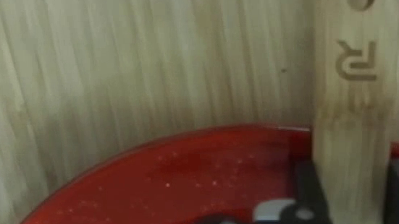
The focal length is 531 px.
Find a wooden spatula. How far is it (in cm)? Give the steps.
Position in the image: (352, 132)
Edge pixels: (313, 109), (394, 113)
Size in the image = √((394 − 313)² + (113 − 109)²) = 81 px
Physical size ≈ 2.3 cm
Depth = focal length × physical size / size in the image = 531 × 2.3 / 81 = 15.1 cm
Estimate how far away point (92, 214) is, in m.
0.186
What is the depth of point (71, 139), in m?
0.210
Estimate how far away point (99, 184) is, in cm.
18.1
